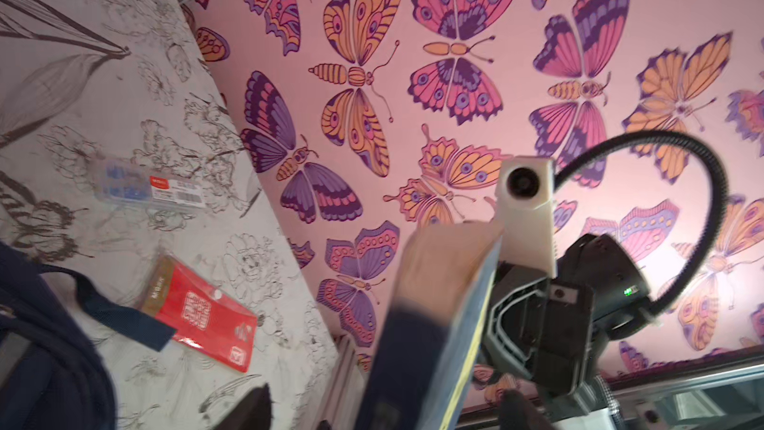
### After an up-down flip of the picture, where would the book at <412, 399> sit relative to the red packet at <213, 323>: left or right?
right

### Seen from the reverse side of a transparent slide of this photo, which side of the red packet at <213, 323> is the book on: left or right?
left

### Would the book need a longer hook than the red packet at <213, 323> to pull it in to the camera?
no

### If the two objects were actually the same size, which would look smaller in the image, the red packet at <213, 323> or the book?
the red packet

